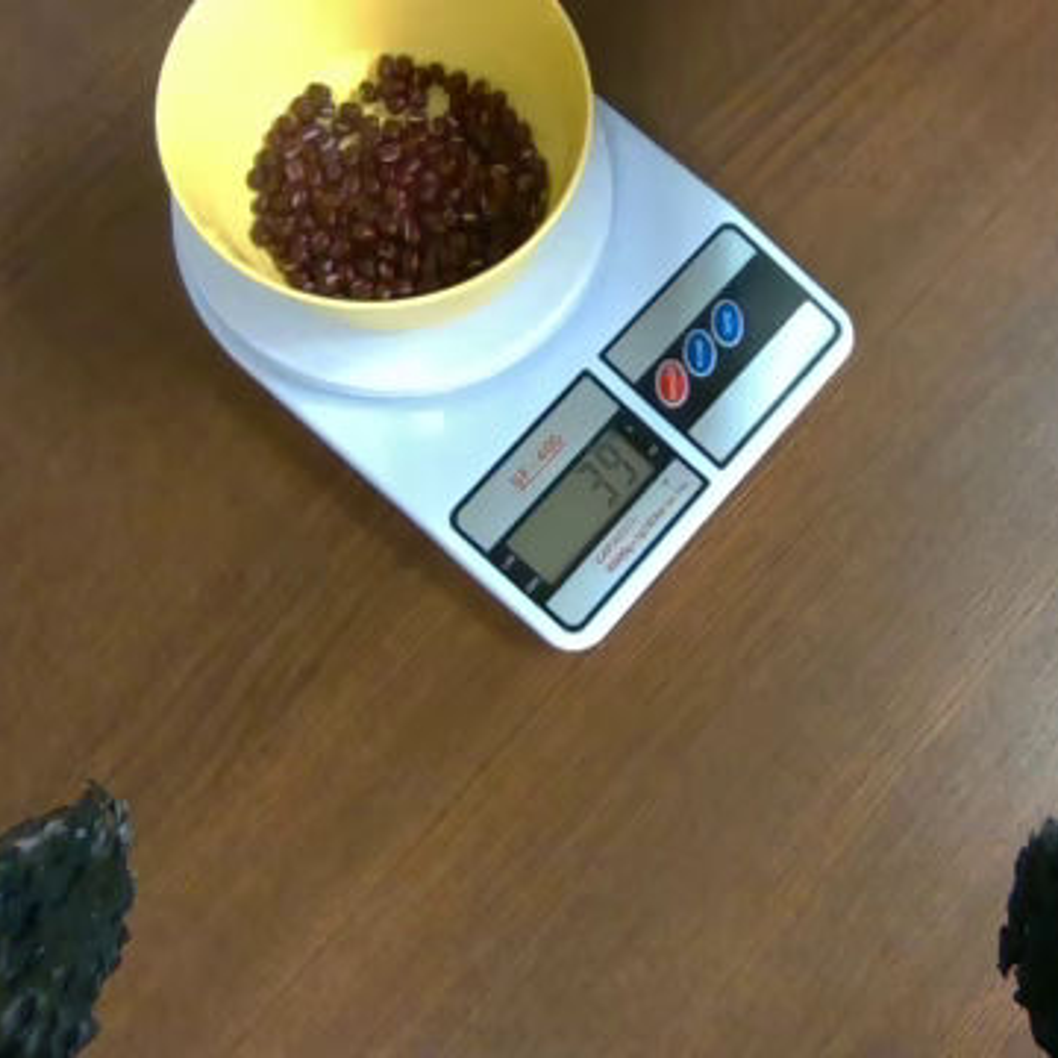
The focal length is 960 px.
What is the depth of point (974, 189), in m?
0.360
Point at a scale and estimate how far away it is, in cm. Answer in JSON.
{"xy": [562, 421], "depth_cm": 31.1}
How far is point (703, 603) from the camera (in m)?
0.323
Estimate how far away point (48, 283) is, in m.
0.335
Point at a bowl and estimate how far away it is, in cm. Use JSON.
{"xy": [254, 45], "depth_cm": 28.2}
